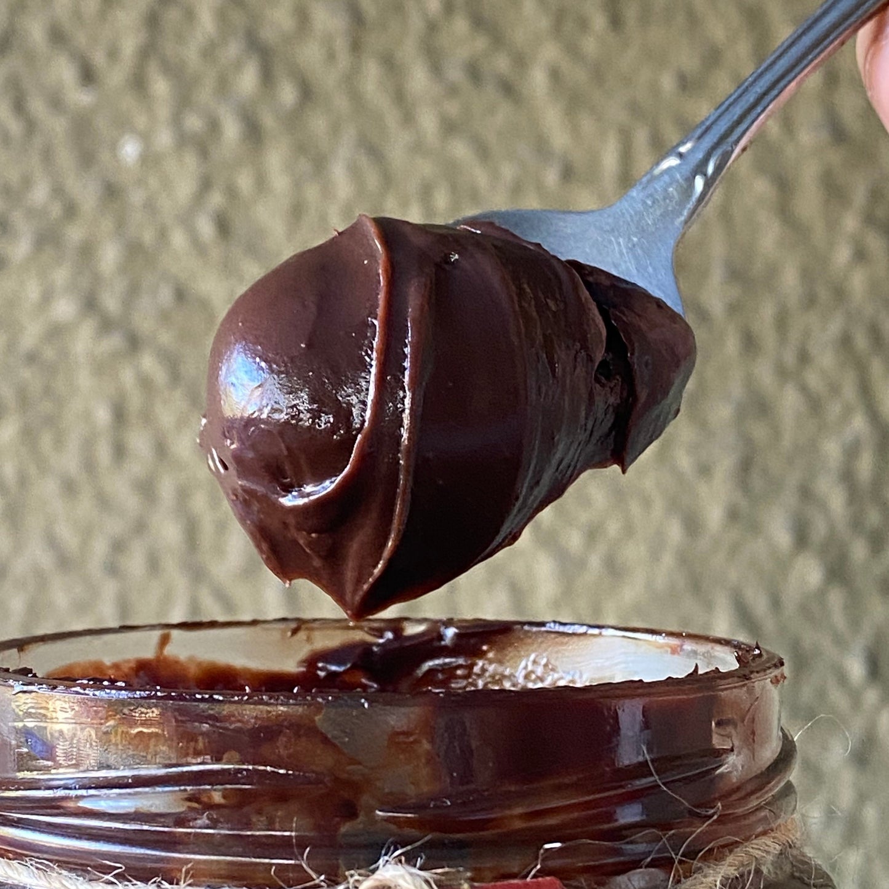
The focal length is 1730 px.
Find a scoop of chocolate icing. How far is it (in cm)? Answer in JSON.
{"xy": [425, 402], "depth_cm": 16.3}
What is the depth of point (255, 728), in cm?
14.5
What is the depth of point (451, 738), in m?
0.146
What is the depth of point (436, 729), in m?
0.145
